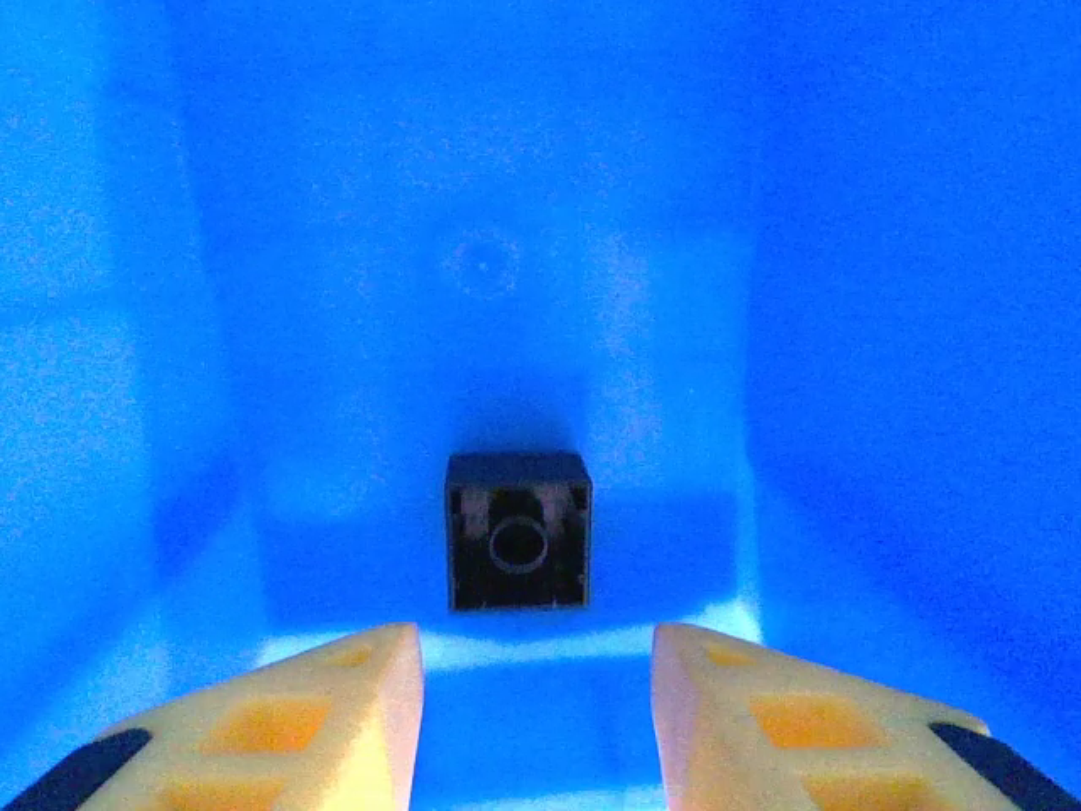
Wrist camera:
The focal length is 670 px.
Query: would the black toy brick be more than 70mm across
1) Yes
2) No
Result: 2
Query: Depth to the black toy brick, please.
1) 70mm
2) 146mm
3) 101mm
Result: 2
